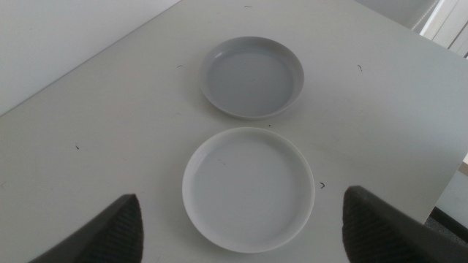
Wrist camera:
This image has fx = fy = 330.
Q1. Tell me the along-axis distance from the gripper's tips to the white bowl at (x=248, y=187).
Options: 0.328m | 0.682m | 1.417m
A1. 0.328m

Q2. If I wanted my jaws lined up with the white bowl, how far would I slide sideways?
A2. right: 0.019m

